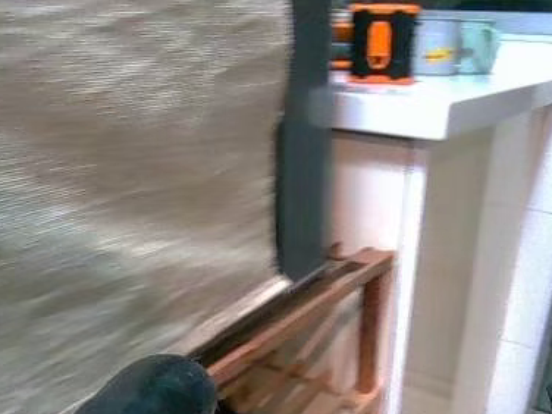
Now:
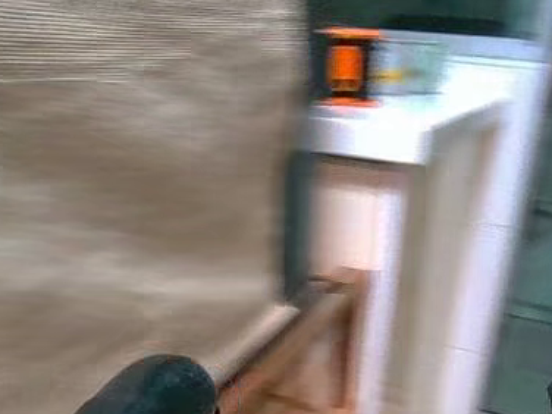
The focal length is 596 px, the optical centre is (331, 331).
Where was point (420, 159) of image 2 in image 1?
[444, 135]
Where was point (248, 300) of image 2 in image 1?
[241, 271]
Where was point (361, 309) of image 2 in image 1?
[386, 291]
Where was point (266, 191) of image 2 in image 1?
[259, 161]
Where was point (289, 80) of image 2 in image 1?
[283, 47]
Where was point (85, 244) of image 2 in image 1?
[37, 199]
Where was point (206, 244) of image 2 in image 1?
[185, 209]
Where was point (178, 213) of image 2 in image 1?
[148, 176]
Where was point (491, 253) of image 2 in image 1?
[545, 242]
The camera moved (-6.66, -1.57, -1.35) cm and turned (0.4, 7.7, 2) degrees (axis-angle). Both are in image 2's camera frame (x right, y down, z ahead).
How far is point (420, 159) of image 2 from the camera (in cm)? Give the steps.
Match in image 1: (444, 135)
Lens distortion: small
Corrected for the turn = (444, 135) rotated by (-0.4, -7.7, -2) degrees = (356, 140)
Parallax in x = 356 - 420 = -64 px
Pixels from centre = 356 - 331 = 25 px
Depth = (focal length * move right - pixels from centre * move ahead) / parallax = (596 * (-6.66) - 25 * (-1.35)) / (-64) = (-3969.36 - (-33.75)) / (-64) = -3935.61 / (-64) = 61.5 cm
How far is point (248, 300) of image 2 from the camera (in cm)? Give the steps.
Match in image 1: (241, 271)
Lens distortion: small
Corrected for the turn = (241, 271) rotated by (-0.4, -7.7, -2) degrees = (155, 278)
Parallax in x = 155 - 248 = -93 px
Pixels from centre = 155 - 331 = -176 px
Depth = (focal length * move right - pixels from centre * move ahead) / parallax = (596 * (-6.66) - (-176) * (-1.35)) / (-93) = (-3969.36 - 237.6) / (-93) = -4206.96 / (-93) = 45.2 cm
